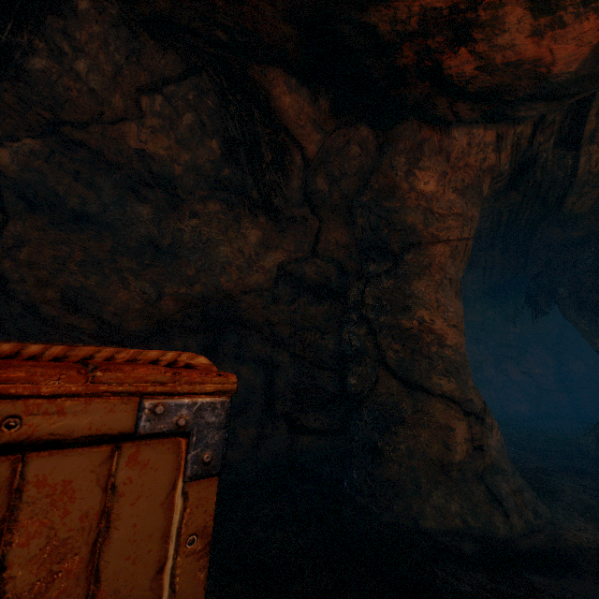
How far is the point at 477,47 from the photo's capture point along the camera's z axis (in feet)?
9.32

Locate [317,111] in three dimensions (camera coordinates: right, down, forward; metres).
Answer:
(0.24, -2.49, 3.97)

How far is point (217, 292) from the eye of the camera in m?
4.25

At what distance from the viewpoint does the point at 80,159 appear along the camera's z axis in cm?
395

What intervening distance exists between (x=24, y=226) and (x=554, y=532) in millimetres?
6975

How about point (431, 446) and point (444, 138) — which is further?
point (444, 138)

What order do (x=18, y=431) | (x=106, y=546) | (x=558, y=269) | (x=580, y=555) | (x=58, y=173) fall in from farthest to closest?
(x=558, y=269) > (x=58, y=173) > (x=580, y=555) > (x=106, y=546) > (x=18, y=431)

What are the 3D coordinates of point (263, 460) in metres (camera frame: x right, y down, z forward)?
(-0.51, 2.26, 4.22)

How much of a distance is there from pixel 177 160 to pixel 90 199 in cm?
138

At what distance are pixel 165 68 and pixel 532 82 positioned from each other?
4.09 meters

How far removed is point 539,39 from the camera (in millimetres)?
2750

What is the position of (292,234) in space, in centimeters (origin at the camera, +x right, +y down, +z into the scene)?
(-11, -102, 470)

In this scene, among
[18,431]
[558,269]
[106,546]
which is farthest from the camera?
[558,269]

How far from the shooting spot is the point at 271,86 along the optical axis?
3.71 meters

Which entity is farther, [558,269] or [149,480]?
[558,269]

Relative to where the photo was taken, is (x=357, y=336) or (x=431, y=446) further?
(x=357, y=336)

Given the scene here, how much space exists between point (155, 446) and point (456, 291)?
428 cm

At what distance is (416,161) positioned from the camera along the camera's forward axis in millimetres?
4004

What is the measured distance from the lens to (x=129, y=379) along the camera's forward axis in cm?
69

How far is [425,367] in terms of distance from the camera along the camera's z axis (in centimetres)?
390

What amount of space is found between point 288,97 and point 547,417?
13969mm

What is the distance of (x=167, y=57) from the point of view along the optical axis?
3504 mm

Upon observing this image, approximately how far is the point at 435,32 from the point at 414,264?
2458 millimetres
